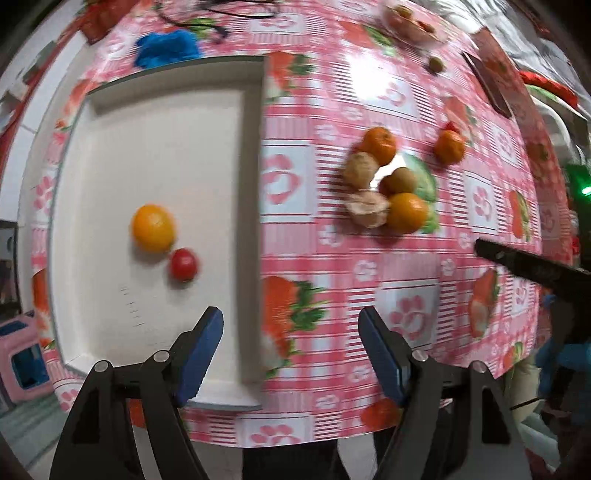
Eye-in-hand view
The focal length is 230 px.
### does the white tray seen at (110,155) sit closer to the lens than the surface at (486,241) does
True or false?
false

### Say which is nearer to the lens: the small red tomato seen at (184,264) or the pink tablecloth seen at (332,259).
The small red tomato is closest.

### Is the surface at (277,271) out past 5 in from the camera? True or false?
true

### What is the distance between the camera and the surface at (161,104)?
Estimated at 0.165 m.

